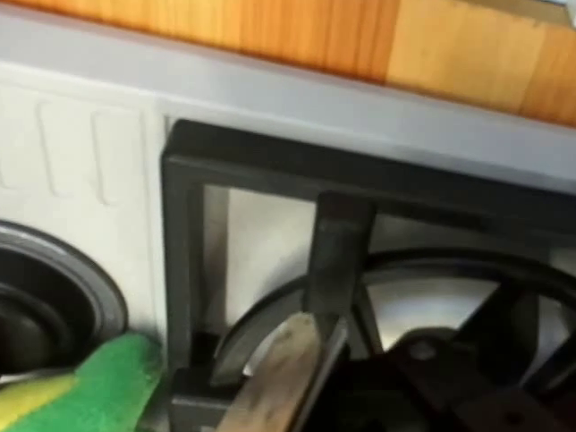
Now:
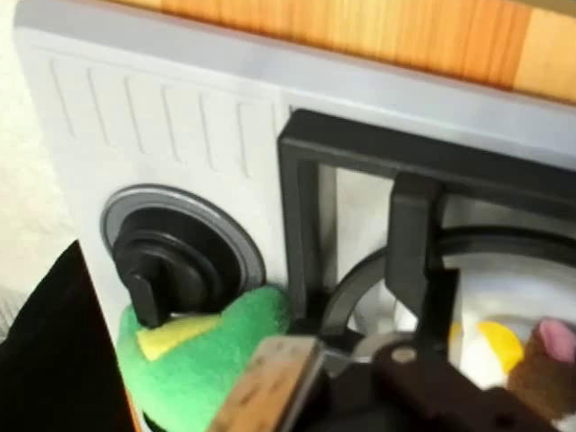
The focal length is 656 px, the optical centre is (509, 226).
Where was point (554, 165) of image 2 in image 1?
[443, 164]
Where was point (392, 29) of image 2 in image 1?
[234, 14]
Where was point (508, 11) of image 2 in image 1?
out of view
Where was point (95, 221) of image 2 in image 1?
out of view
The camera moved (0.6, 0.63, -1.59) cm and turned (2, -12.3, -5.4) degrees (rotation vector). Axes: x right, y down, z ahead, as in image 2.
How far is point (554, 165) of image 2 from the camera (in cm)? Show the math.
Same point in image 1: (443, 164)
Lens distortion: small
Without the rotation = (443, 164) rotated by (-2, 12.3, 5.4) degrees = (589, 188)
Disparity in x = 589 - 554 = 35 px
Pixels from centre = 589 - 509 = 80 px
Depth = (focal length * move right - pixels from centre * move ahead) / disparity = (656 * 0.6 - 80 * (-1.59)) / 35 = (393.6 - (-127.2)) / 35 = 520.8 / 35 = 14.9 cm
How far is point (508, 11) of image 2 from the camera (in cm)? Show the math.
Same point in image 1: out of view, so can't triangulate
Depth by eye ~ 15.0 cm
